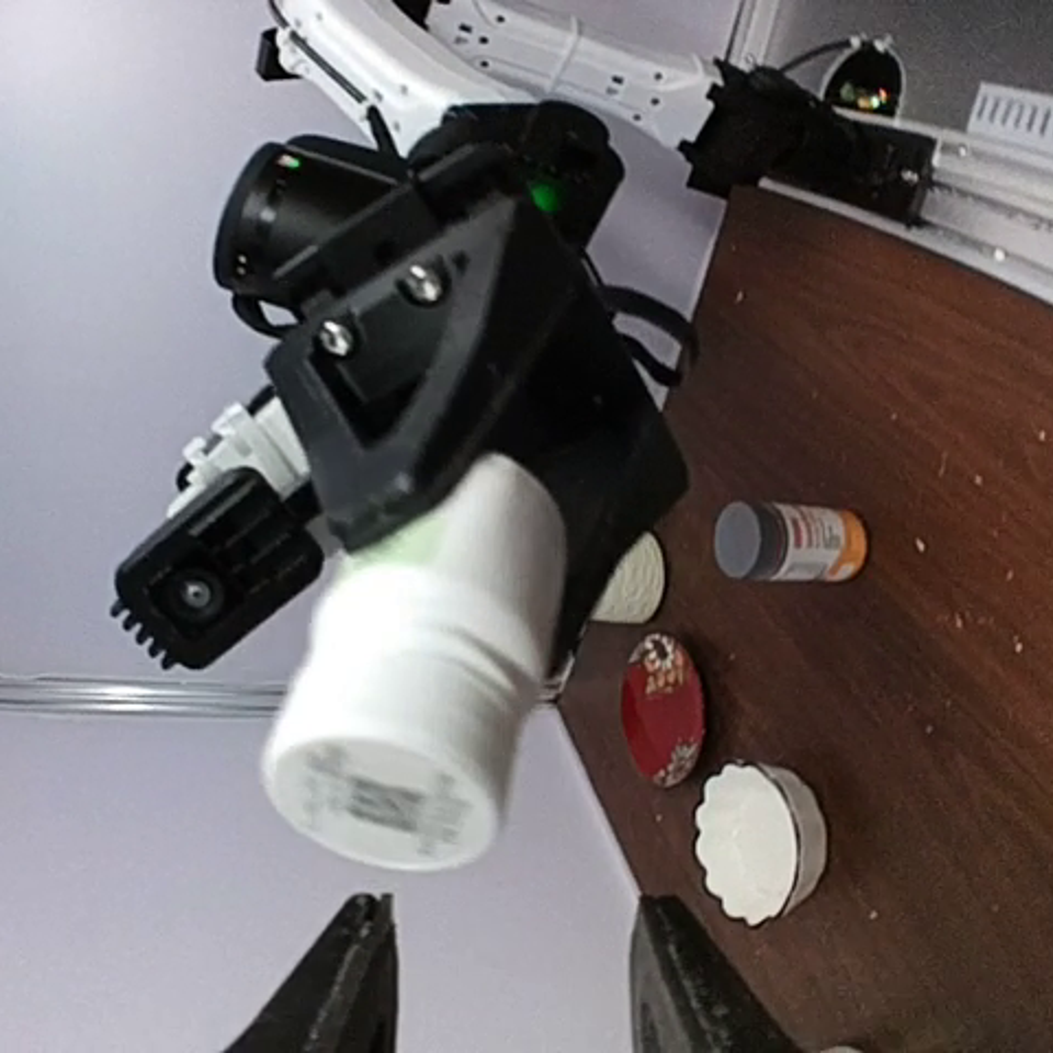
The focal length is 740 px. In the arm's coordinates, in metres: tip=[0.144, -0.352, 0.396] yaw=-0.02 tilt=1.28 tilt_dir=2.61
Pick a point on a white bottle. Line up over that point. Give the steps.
White bottle: pixel (391, 746)
Going straight down, the gripper lands: right of the image
Error right in the image ≈ 0.025 m, after correcting for the viewing angle (in raw pixels, the point is left of the landing spot)
Error up in the image ≈ 0.033 m
Image right, in the arm's axes = (cos(yaw), sin(yaw)) = (cos(-0.02), sin(-0.02)) = (1.000, -0.020)
Image up, in the arm's axes = (-sin(yaw), cos(yaw)) = (0.020, 1.000)
Move = error right × image right + error up × image up = 0.025 × (1.000, -0.020) + 0.033 × (0.020, 1.000) = (0.026, 0.033) m
Target = tip + move = (0.144, -0.352) + (0.026, 0.033) = (0.170, -0.319) m
Distance to move = √(0.026² + 0.033²) = 0.042 m
Lined up already (within 0.02 m)? 0.042 ≥ 0.02, so no
